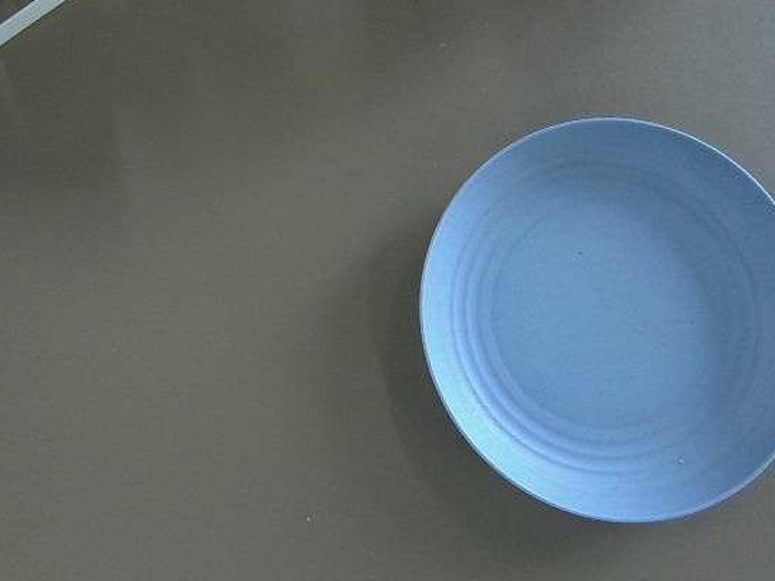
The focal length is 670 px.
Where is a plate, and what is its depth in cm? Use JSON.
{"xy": [619, 301], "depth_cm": 39.9}
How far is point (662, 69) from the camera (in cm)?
43.1
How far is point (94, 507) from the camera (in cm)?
37.8
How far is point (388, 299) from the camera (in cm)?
40.2
